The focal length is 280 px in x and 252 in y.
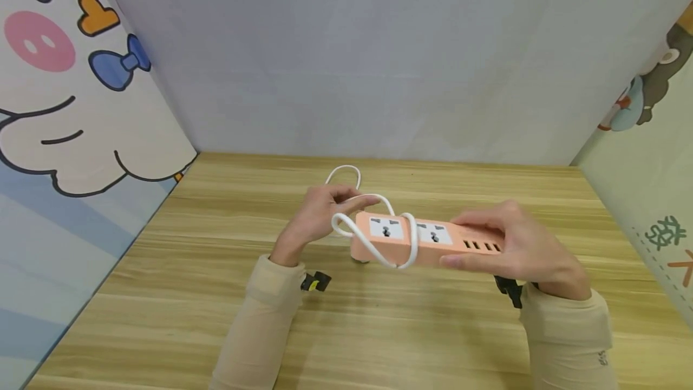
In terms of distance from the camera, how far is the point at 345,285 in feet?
1.649

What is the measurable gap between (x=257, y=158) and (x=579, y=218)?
2.552 ft

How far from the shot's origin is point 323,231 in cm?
36.2

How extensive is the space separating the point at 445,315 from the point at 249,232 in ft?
1.369

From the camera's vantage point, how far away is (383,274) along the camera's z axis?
1.707 feet

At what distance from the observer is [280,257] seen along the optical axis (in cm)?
35.7

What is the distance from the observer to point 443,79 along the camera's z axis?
0.607 metres

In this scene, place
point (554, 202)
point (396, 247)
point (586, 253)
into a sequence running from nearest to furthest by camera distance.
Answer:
point (396, 247)
point (586, 253)
point (554, 202)

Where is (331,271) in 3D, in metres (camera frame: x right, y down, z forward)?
(-0.037, 0.158, 0.522)

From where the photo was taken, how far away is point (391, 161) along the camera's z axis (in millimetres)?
749

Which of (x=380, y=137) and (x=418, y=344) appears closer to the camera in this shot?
(x=418, y=344)

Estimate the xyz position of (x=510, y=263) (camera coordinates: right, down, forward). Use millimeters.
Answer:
(145, 68, 252)

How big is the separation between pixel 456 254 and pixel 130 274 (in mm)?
591

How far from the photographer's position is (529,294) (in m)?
0.308

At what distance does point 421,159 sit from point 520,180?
0.785ft

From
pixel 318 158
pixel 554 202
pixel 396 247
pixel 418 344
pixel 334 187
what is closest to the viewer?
pixel 396 247

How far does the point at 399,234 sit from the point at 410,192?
38.4cm

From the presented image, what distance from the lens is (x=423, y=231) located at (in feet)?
0.925

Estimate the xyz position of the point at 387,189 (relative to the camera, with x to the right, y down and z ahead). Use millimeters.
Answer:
(87, -17, 665)

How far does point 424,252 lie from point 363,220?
0.226ft

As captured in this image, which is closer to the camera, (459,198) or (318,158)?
(459,198)

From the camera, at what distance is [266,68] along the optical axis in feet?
2.045

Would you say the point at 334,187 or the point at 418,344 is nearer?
the point at 334,187
